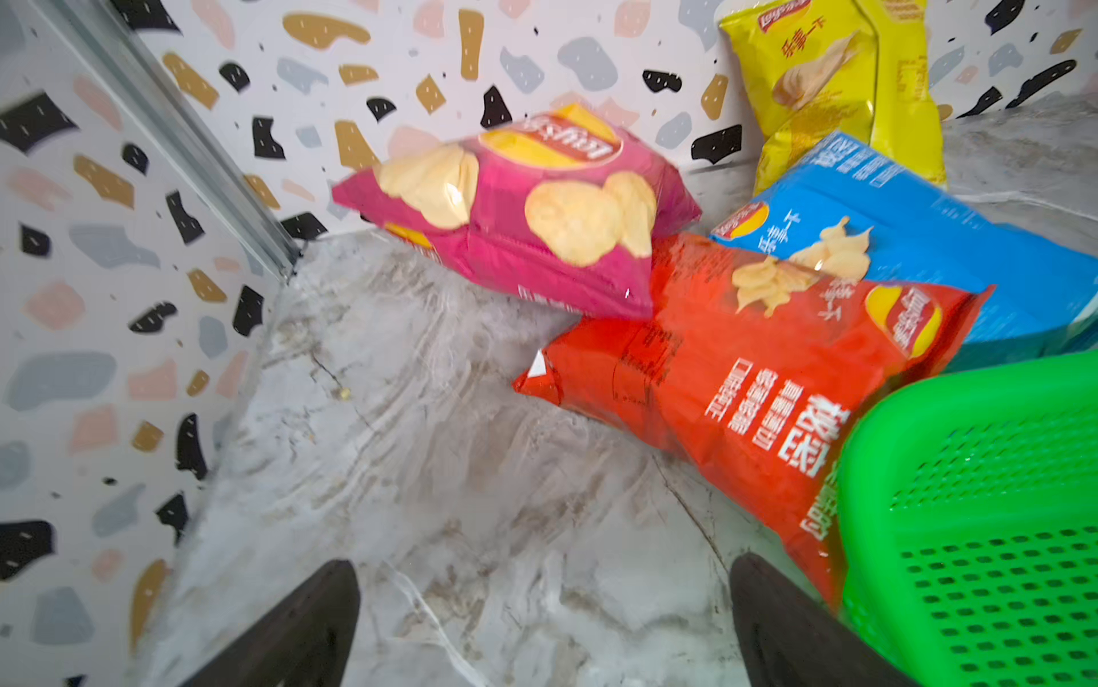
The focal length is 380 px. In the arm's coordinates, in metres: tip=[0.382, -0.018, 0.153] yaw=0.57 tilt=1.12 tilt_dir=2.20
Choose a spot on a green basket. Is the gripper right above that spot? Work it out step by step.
Green basket: at (970, 461)
Where the gripper would land: (575, 624)
Gap right in the image ~ 0.183 m
Gap up in the image ~ 0.052 m
Image right, in the arm's axes = (cos(yaw), sin(yaw)) = (cos(0.57), sin(0.57)) = (0.842, 0.540)
Image up, in the arm's axes = (-sin(yaw), cos(yaw)) = (-0.540, 0.842)
Move = gap right * image right + gap up * image up = 0.183 * (0.842, 0.540) + 0.052 * (-0.540, 0.842) = (0.126, 0.143) m
Target = tip + move = (0.382, -0.018) + (0.126, 0.143) = (0.508, 0.125) m
Distance to move = sqrt(0.126**2 + 0.143**2) = 0.191 m
Lined up (within 0.02 m)? 0.191 >= 0.02, so no
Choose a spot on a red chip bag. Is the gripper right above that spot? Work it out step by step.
Red chip bag: at (768, 351)
Where the gripper would land: (575, 624)
Gap right in the image ~ 0.104 m
Gap up in the image ~ 0.098 m
Image right, in the arm's axes = (cos(yaw), sin(yaw)) = (cos(0.57), sin(0.57)) = (0.842, 0.540)
Image up, in the arm's axes = (-sin(yaw), cos(yaw)) = (-0.540, 0.842)
Move = gap right * image right + gap up * image up = 0.104 * (0.842, 0.540) + 0.098 * (-0.540, 0.842) = (0.035, 0.139) m
Target = tip + move = (0.382, -0.018) + (0.035, 0.139) = (0.417, 0.121) m
Distance to move = sqrt(0.035**2 + 0.139**2) = 0.143 m
Lined up (within 0.02 m)? 0.143 >= 0.02, so no
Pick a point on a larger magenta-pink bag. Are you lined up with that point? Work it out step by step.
Larger magenta-pink bag: at (539, 206)
Where the gripper would land: (575, 624)
Gap right in the image ~ -0.003 m
Gap up in the image ~ 0.172 m
Image right, in the arm's axes = (cos(yaw), sin(yaw)) = (cos(0.57), sin(0.57)) = (0.842, 0.540)
Image up, in the arm's axes = (-sin(yaw), cos(yaw)) = (-0.540, 0.842)
Move = gap right * image right + gap up * image up = -0.003 * (0.842, 0.540) + 0.172 * (-0.540, 0.842) = (-0.095, 0.143) m
Target = tip + move = (0.382, -0.018) + (-0.095, 0.143) = (0.287, 0.125) m
Distance to move = sqrt((-0.095)**2 + 0.143**2) = 0.172 m
Lined up (within 0.02 m)? 0.172 >= 0.02, so no
